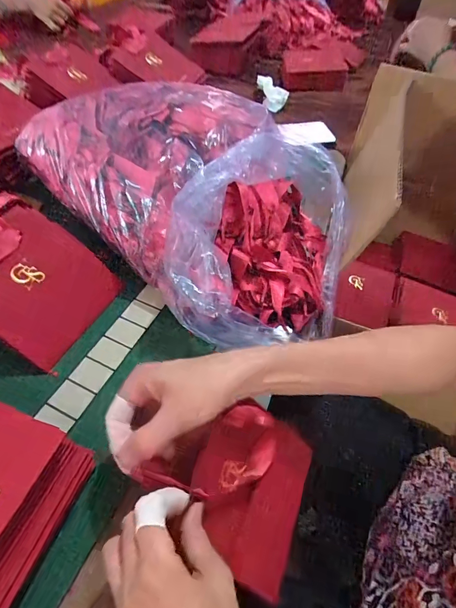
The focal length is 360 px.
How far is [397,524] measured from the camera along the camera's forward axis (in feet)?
1.34

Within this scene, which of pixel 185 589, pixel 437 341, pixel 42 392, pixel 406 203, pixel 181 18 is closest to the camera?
pixel 185 589

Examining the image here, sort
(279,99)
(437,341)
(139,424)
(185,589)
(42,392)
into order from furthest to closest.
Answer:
1. (279,99)
2. (42,392)
3. (437,341)
4. (139,424)
5. (185,589)

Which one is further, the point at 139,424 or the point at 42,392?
the point at 42,392

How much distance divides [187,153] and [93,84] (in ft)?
1.26

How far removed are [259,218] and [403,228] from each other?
0.45 m

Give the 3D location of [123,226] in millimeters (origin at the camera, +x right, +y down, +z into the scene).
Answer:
(-128, -95, 435)

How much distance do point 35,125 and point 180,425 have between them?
503 millimetres

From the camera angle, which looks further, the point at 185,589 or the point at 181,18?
the point at 181,18

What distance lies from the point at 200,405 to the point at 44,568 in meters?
0.18

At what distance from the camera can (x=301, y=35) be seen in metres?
1.10

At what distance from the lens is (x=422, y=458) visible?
0.44 m

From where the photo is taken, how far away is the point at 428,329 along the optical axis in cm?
31.8

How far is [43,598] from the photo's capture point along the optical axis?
278mm

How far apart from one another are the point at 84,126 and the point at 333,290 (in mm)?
402

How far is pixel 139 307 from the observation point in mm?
450

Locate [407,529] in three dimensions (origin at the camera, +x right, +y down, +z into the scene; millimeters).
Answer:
(200, 252, 397)

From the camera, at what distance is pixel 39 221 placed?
0.43 metres

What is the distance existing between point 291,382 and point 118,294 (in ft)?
0.84

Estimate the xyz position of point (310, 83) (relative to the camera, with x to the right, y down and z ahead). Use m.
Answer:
(0.200, -0.533, 0.861)

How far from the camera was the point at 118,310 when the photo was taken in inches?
17.64

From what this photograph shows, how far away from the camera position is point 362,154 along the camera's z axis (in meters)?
0.65
